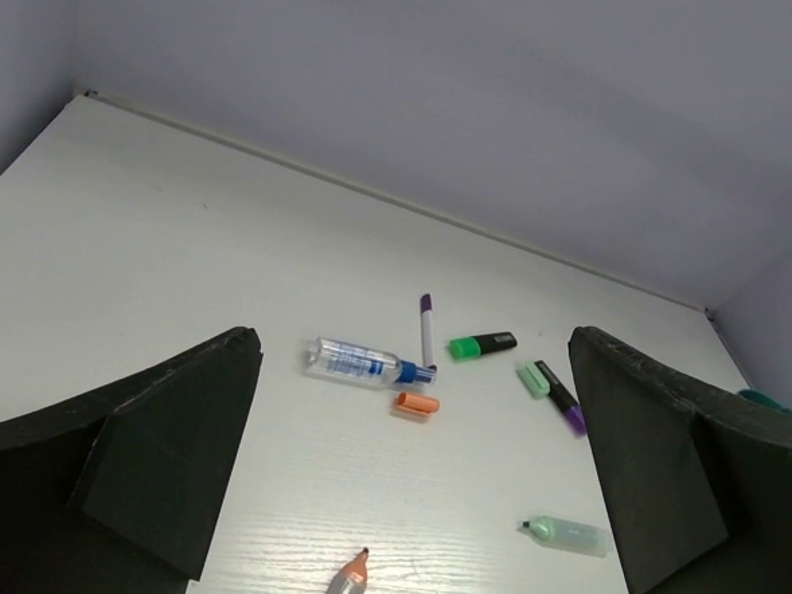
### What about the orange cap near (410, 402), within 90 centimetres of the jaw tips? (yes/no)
yes

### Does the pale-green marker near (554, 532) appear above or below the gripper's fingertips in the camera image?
below

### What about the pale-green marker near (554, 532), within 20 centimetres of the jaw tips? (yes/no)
no

